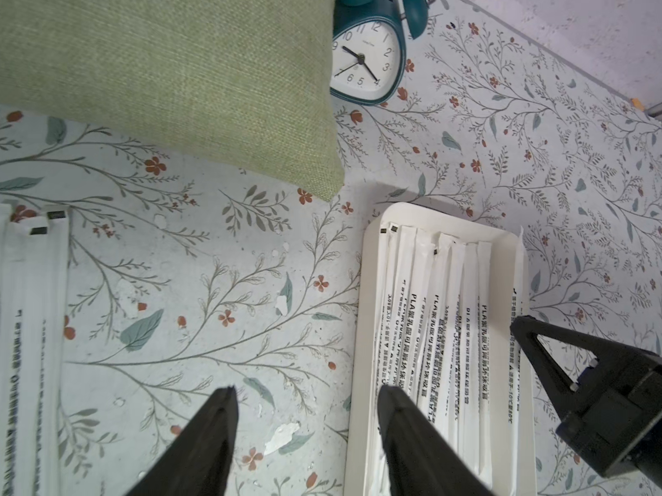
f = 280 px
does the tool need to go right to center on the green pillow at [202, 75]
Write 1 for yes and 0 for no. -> 0
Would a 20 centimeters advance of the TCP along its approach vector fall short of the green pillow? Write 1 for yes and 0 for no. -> 0
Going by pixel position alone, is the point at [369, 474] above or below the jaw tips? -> below
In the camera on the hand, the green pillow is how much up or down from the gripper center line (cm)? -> up by 9.5
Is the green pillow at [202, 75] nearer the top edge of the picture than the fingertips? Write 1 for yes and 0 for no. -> 1
